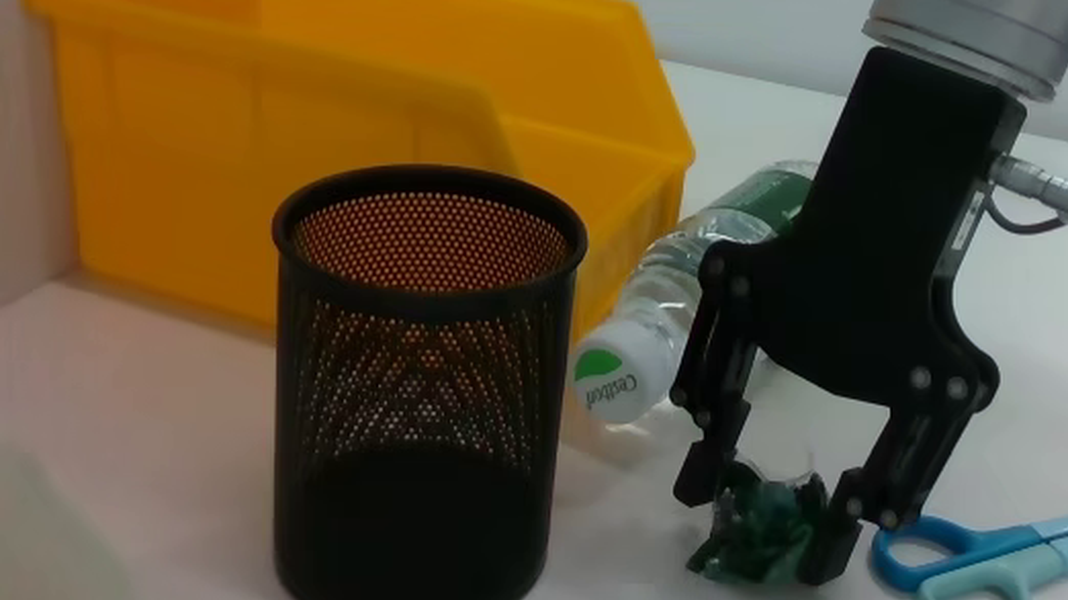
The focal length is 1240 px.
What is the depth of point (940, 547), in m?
0.393
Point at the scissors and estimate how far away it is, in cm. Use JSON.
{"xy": [1011, 562], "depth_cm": 37.9}
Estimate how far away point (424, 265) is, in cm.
37.8
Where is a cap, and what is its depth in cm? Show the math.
Location: (625, 363)
Opposite edges: (581, 402), (666, 335)
Size in the image = √((666 - 581)² + (402 - 335)²) = 108 px
Physical size ≈ 3.6 cm
Distance = focal length · physical size / size in the image = 1240 · 3.6 / 108 = 41.3 cm
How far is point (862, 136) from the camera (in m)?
0.318
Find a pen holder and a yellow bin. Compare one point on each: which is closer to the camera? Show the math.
Pen holder: at (412, 414), depth ≈ 31.9 cm
Yellow bin: at (256, 64), depth ≈ 42.5 cm
Compare the depths: 31.9 < 42.5
Closer to the camera: pen holder
